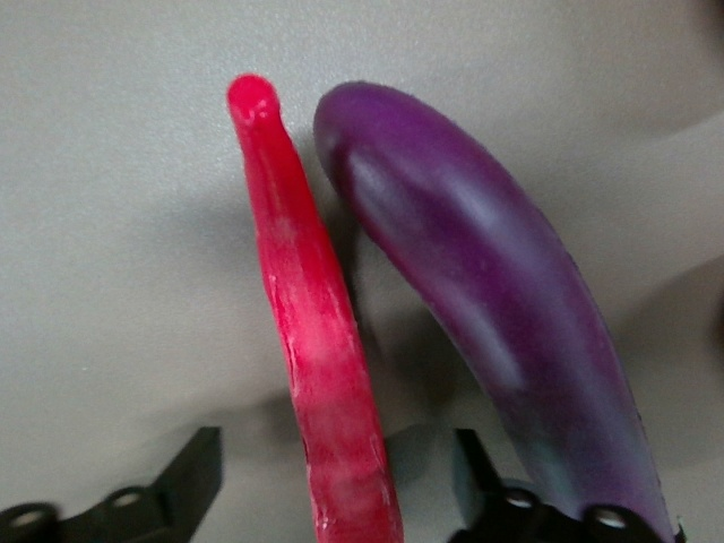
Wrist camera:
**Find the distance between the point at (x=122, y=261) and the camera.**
14.1 cm

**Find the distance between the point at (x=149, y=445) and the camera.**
15.7 cm

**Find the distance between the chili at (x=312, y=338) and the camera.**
12.0 cm

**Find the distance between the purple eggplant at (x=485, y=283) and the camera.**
9.8 cm

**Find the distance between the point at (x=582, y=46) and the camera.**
12.7 cm

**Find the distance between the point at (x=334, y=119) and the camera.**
9.9 cm

